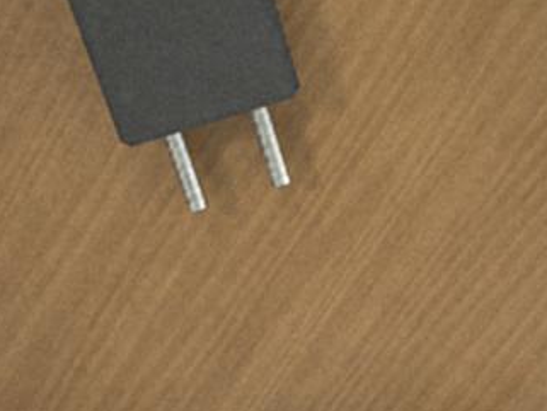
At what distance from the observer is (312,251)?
0.164 metres

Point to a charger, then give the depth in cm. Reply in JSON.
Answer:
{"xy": [178, 14], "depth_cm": 13.3}

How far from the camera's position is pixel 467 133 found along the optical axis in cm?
15.6

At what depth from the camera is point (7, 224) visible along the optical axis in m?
0.163

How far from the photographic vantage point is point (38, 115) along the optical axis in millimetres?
155

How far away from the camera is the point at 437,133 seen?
0.511ft

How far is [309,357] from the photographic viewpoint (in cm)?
17.3

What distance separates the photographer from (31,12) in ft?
0.486

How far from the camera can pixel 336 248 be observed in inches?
6.46
